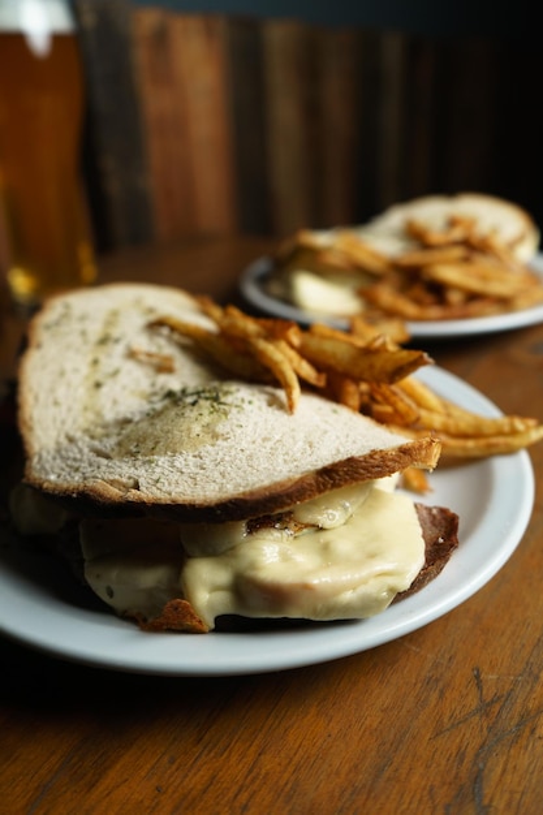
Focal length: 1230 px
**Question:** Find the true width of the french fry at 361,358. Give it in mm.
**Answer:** 11 mm

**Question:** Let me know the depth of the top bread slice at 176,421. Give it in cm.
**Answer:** 44.4 cm

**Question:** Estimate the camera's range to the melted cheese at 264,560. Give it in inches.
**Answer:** 15.3 in

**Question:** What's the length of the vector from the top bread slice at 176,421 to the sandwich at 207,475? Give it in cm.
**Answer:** 3.8 cm

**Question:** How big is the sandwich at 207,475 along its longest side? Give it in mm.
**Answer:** 153 mm

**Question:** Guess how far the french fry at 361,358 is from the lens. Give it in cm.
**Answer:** 47.4 cm

